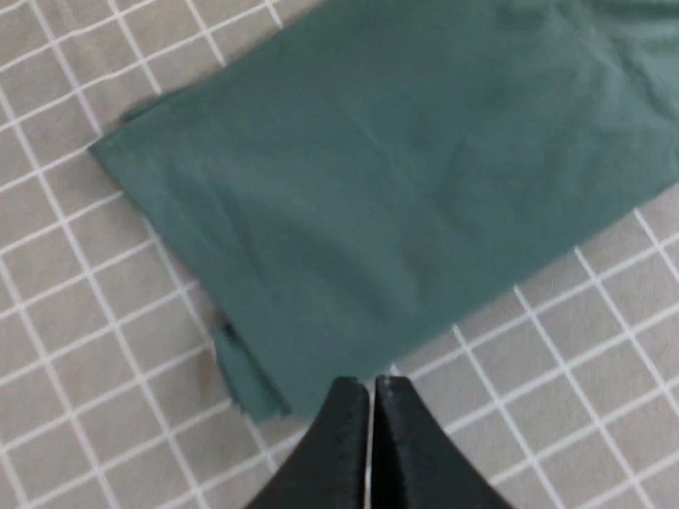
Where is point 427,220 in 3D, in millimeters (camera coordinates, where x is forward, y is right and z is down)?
(409, 57, -22)

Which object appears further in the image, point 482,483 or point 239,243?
point 239,243

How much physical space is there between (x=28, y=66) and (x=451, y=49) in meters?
0.290

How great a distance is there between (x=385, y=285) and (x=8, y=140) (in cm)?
27.3

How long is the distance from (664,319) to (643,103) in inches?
5.36

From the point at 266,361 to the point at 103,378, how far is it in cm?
10.7

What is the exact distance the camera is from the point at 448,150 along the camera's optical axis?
398mm

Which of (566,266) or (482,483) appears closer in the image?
(482,483)

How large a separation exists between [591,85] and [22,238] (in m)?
0.377

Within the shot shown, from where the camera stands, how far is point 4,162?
1.440 feet

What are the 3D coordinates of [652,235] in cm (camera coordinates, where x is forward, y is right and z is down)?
(41.3, 20.4, -1.3)

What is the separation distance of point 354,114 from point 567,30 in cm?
14.5

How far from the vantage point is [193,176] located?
1.385ft

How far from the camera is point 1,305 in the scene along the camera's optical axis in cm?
42.0

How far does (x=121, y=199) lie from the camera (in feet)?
1.414

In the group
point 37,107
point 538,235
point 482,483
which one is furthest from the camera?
point 37,107

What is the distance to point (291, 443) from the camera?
396 millimetres

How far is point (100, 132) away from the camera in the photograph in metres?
0.441

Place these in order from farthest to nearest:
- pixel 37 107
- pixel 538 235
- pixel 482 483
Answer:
pixel 37 107
pixel 538 235
pixel 482 483

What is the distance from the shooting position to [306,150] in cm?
42.9

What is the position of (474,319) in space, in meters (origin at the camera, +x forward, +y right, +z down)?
(0.407, 0.086, 0.042)

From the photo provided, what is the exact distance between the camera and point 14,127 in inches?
17.46
